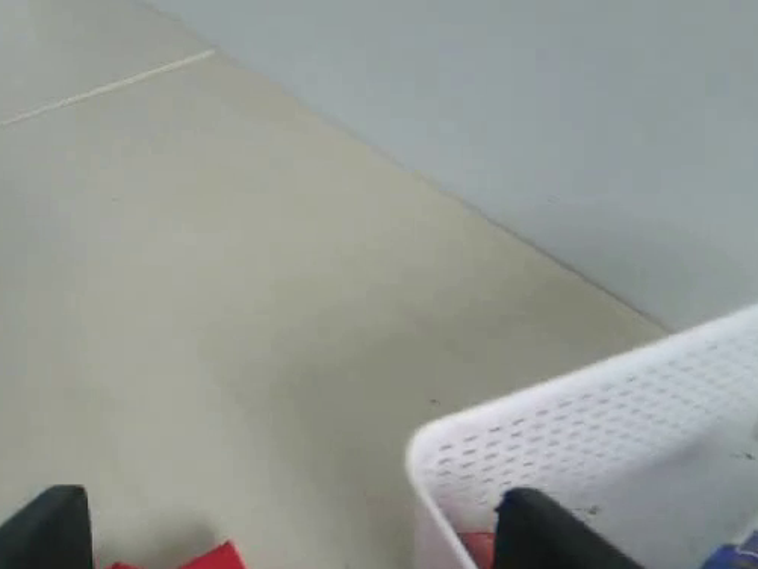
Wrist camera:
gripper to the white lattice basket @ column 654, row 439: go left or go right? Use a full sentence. From the hand's current position, the white lattice basket @ column 654, row 439 is to the right.
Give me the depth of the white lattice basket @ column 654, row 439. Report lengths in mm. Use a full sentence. The white lattice basket @ column 654, row 439 lies at roughly 318 mm from the camera.
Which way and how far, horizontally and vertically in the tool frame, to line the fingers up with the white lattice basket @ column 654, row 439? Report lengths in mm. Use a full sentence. The sideways and vertical offset from the gripper's axis to the white lattice basket @ column 654, row 439 is 156 mm to the right and 81 mm down.
